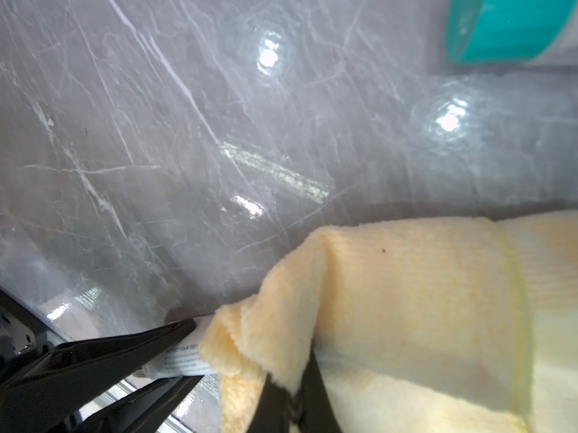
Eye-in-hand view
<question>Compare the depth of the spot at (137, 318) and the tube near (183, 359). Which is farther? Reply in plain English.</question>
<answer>Of the two, the spot at (137, 318) and the tube near (183, 359), the farther is the spot at (137, 318).</answer>
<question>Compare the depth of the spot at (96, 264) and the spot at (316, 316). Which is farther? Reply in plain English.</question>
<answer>Of the two, the spot at (96, 264) and the spot at (316, 316), the farther is the spot at (96, 264).</answer>
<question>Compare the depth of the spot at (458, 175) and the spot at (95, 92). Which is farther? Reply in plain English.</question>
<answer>Of the two, the spot at (458, 175) and the spot at (95, 92), the farther is the spot at (95, 92).</answer>
